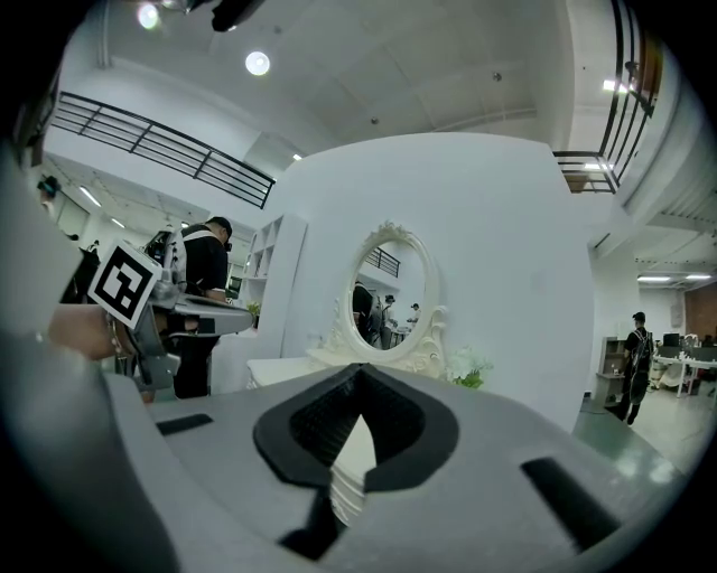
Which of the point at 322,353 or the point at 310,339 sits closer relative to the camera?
the point at 322,353

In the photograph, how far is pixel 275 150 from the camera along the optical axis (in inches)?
142.94

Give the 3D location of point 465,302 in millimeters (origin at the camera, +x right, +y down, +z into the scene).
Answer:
(409, 87, 607)

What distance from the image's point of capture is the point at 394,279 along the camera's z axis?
0.84 meters

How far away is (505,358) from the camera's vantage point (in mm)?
464

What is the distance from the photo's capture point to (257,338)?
121.9 cm

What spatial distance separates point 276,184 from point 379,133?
10.493 feet

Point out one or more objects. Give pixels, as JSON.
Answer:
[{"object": "mirror", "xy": [387, 293]}]

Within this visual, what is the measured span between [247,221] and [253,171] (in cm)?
121.9

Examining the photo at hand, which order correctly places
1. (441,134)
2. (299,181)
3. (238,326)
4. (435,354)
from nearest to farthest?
1. (238,326)
2. (435,354)
3. (441,134)
4. (299,181)

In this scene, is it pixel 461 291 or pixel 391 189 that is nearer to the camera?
pixel 461 291

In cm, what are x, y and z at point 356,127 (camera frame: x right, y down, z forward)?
(-15.3, -427.0, 371.4)

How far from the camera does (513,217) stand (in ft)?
1.78

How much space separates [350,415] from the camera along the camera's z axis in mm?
89

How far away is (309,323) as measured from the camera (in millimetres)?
1199

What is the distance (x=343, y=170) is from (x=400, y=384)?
1.80 metres

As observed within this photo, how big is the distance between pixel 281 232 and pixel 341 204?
589mm

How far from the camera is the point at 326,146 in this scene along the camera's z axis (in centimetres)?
423.2
